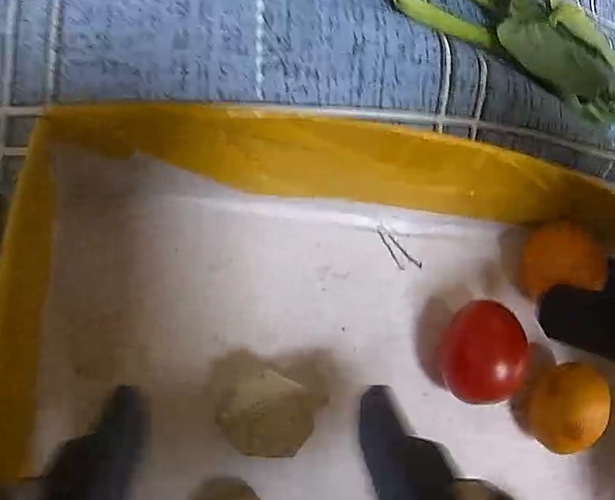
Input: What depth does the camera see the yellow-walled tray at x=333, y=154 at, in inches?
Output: Roughly 5.0 inches.
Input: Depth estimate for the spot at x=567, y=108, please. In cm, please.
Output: Estimated at 18.2 centimeters.
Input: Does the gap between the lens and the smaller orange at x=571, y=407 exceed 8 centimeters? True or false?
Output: True
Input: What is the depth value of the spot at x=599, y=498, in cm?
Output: It's roughly 16.2 centimeters from the lens.
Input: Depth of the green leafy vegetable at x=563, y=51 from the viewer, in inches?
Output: The camera is 7.7 inches from the green leafy vegetable at x=563, y=51.
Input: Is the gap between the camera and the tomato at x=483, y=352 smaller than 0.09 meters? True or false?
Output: False
